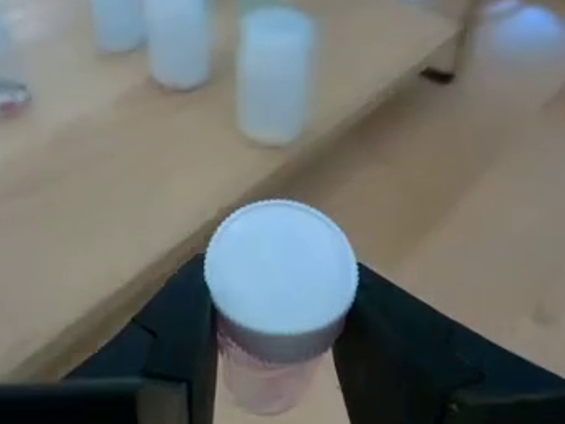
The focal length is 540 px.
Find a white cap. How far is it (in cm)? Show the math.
Pixel: (280, 260)
Edge pixels: (249, 206), (320, 354)
Size in the image = sqrt((320 - 249)**2 + (354 - 206)**2) = 164 px
Physical size ~ 2.9 cm
Depth = focal length * physical size / size in the image = 540 * 2.9 / 164 = 9.5 cm
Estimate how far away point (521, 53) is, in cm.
41.0
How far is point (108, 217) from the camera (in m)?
0.240
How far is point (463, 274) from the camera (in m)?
0.271
